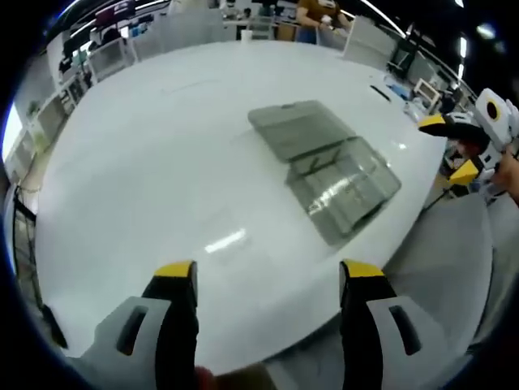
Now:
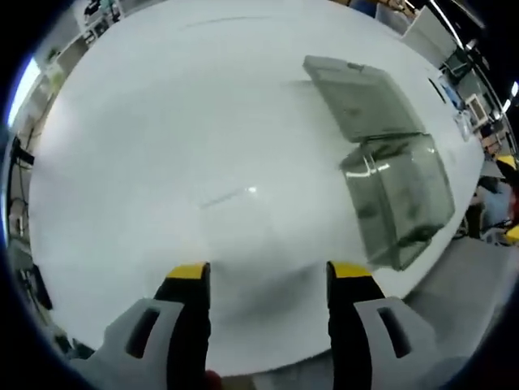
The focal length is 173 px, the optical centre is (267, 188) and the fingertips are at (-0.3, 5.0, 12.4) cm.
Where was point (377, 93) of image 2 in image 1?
[311, 119]
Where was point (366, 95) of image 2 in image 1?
[300, 125]
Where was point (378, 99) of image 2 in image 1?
[311, 124]
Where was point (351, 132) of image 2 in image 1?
[285, 157]
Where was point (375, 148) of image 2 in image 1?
[309, 162]
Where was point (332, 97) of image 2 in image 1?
[268, 137]
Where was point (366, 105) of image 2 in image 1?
[299, 133]
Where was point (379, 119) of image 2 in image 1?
[310, 140]
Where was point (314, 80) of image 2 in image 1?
[255, 128]
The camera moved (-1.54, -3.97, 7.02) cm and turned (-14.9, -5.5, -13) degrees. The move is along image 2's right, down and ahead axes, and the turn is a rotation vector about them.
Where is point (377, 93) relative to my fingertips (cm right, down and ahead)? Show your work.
Same point in image 1: (311, 119)
Lens distortion: too large to triangulate
Estimated depth ≈ 18.6 cm
Right of the camera ≈ 16.2 cm
Down from the camera ≈ -14.0 cm
From the fingertips = (right, down, depth) - fingertips = (16.2, -14.0, 18.6) - (-0.3, 5.0, 12.4) = (16.5, -19.0, 6.2) cm
If I closed now, would that point be between the fingertips? no
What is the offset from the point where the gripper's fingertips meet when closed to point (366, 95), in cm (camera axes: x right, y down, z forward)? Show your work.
Same point in image 1: (300, 125)
Lens distortion: too large to triangulate
Estimated depth ≈ 17.6 cm
Right of the camera ≈ 13.0 cm
Down from the camera ≈ -12.3 cm
From the fingertips = (right, down, depth) - fingertips = (13.0, -12.3, 17.6) - (-0.3, 5.0, 12.4) = (13.3, -17.3, 5.2) cm
If I closed now, would that point be between the fingertips? no
